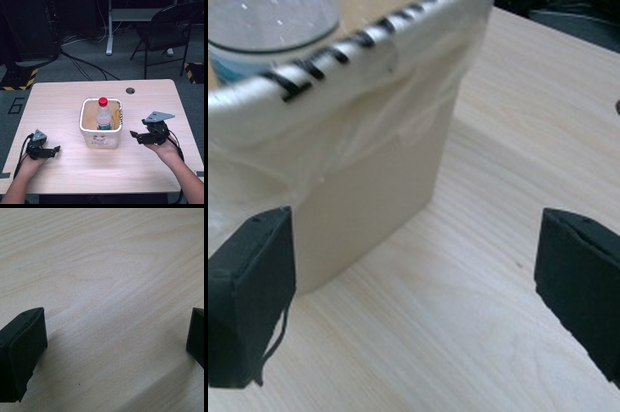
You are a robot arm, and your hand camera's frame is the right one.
The camera sees the surface at 217,124 at a depth of 10.5cm.
The estimated depth of the surface at 456,291 from the camera is 23.2cm.
Of the surface at 344,299 and the surface at 250,129, the one in front from the camera's view is the surface at 250,129.
Along the camera's viewing axis, the surface at 463,122 is 33.3cm out.
The 3D distance between the surface at 456,291 and the surface at 423,179 comes to 7.3cm.
From the lens, the surface at 423,179 is about 24.2cm away.
The estimated depth of the surface at 464,107 from the camera is 34.7cm.
The segment joining the surface at 217,124 and the surface at 250,129 has a length of 0.9cm.
